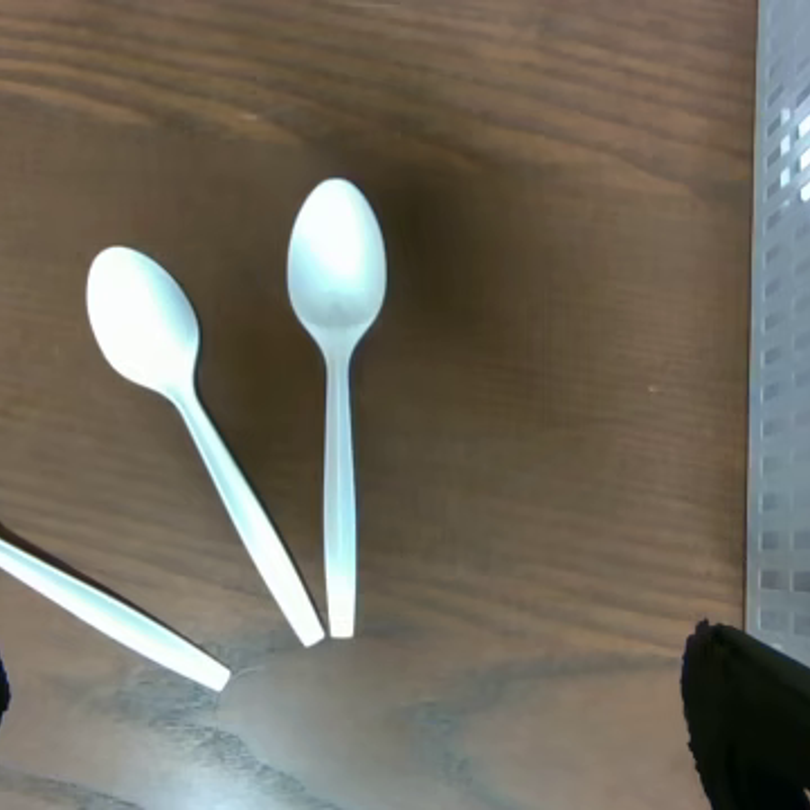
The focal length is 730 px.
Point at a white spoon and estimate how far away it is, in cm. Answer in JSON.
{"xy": [336, 244], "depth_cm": 27.8}
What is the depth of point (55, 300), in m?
0.280
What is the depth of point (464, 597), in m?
0.264
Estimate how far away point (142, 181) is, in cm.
29.1
